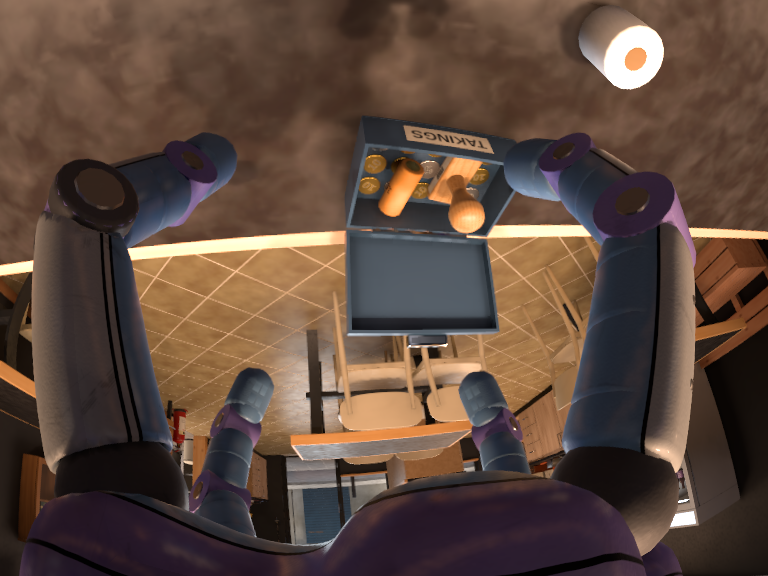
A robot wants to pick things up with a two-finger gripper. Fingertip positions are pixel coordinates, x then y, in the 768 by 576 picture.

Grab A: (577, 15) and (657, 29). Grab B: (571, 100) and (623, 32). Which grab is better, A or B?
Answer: A

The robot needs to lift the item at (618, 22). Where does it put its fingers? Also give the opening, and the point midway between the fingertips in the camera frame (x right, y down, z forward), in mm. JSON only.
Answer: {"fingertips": [[588, 75], [642, 7]], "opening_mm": 81, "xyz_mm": [189, -201, 241]}

